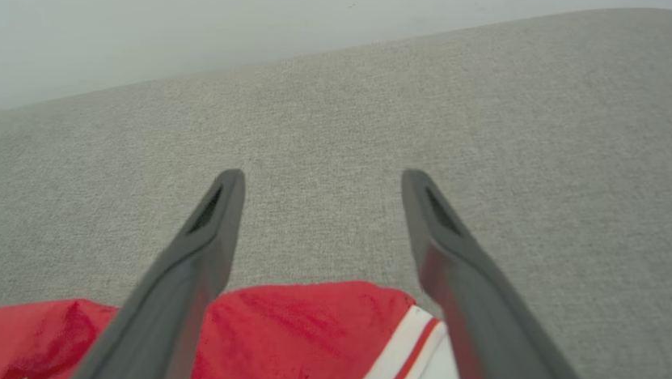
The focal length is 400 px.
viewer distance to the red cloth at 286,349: 16.6 centimetres
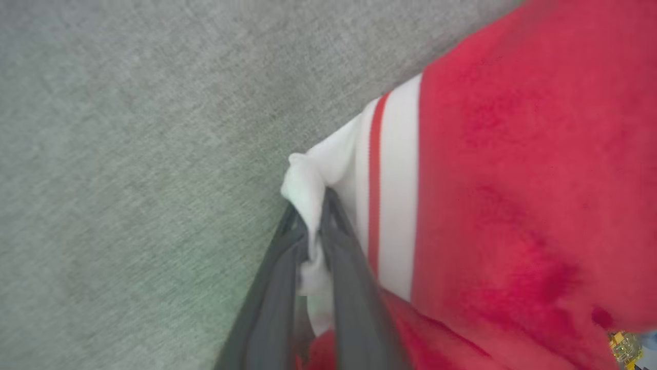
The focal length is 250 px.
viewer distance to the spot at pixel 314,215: 8.3 centimetres
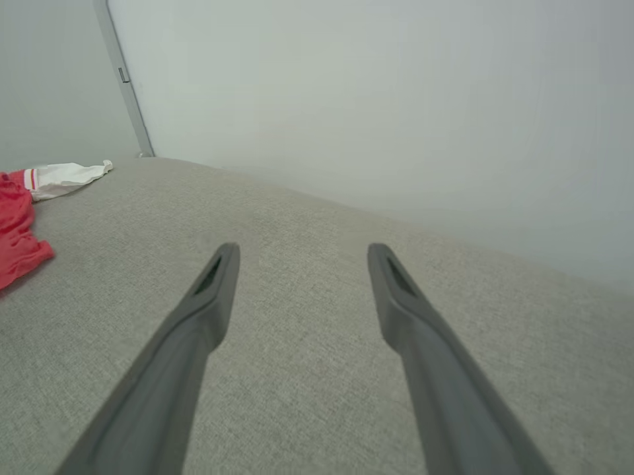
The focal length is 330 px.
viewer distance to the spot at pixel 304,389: 19.4 centimetres
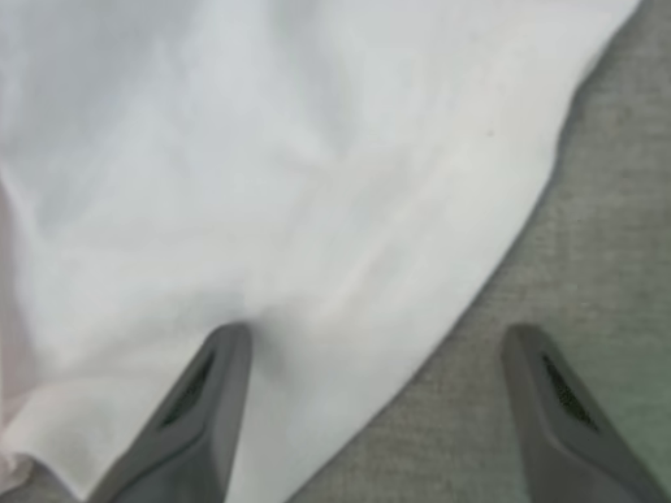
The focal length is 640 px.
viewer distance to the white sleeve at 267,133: 10.6 centimetres
